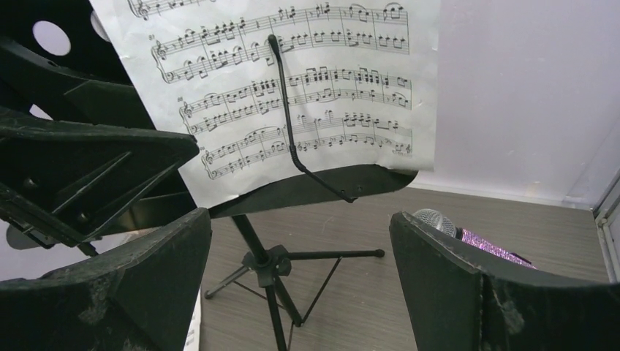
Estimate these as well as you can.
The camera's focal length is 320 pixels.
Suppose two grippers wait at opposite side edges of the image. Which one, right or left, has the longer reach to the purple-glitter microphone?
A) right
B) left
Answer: B) left
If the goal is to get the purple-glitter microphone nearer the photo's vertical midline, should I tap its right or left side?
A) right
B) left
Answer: A) right
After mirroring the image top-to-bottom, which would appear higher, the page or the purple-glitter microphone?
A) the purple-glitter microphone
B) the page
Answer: A) the purple-glitter microphone
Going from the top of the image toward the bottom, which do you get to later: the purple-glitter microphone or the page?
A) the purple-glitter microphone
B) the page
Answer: A) the purple-glitter microphone
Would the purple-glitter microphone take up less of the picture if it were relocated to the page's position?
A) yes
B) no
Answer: B) no
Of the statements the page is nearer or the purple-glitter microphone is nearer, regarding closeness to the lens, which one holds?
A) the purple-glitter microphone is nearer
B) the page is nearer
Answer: B) the page is nearer
